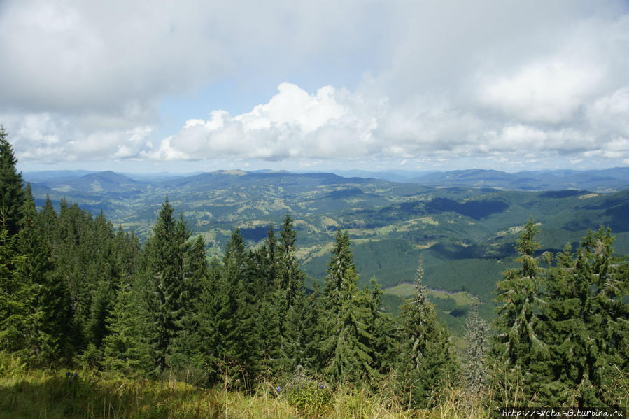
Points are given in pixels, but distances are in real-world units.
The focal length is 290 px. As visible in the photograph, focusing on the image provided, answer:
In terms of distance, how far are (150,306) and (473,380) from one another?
115 feet

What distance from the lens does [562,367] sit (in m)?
15.7

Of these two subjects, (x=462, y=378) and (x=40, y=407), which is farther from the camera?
(x=462, y=378)

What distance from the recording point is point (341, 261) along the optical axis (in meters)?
23.1

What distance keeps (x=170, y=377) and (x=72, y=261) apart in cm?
5162

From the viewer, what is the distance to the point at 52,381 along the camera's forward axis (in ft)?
22.8

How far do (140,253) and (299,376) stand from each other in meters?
52.9

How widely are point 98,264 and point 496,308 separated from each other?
4681 cm

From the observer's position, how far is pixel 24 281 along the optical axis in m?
20.5

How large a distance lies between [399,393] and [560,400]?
1271cm

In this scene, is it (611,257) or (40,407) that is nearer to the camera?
(40,407)

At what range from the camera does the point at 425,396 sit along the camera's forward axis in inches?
819

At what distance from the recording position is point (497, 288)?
58.1ft

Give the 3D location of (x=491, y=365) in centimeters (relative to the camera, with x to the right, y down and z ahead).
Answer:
(974, 858, 1619)

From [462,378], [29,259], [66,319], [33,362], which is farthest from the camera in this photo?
[462,378]

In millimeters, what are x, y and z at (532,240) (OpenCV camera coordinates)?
(12729, 1836, 17156)

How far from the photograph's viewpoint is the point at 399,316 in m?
23.5

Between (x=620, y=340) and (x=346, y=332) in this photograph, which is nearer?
(x=620, y=340)

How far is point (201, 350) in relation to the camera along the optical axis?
22.1 meters

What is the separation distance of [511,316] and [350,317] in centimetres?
987

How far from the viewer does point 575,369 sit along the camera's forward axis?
579 inches

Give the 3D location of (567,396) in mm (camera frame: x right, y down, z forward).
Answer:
(12186, 9013, 14195)

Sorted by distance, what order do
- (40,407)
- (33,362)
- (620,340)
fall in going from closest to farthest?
(40,407) < (33,362) < (620,340)
